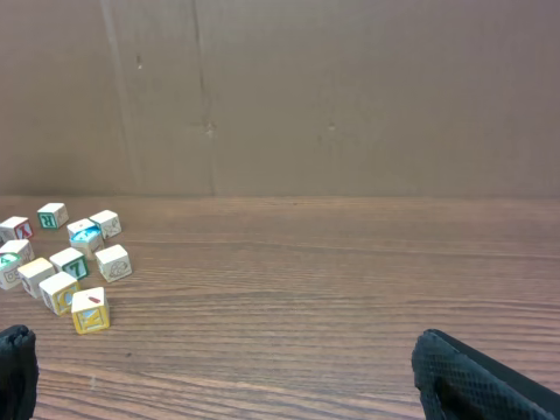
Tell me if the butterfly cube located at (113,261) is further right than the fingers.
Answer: No
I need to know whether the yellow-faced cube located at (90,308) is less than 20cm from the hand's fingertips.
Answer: No
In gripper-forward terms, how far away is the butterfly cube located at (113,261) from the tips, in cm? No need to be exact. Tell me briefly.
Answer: 30cm from the fingertips.
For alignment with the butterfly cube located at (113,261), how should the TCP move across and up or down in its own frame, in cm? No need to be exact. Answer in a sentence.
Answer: Move 14cm to the left and 17cm down.
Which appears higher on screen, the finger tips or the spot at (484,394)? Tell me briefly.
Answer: In the image, the finger tips appear higher than the spot at (484,394).
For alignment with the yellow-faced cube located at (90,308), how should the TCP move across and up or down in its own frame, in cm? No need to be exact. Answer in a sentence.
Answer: Shift 14cm to the left and 17cm down.
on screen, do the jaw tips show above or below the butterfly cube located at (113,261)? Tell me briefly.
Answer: The jaw tips appear below the butterfly cube located at (113,261) in the picture.
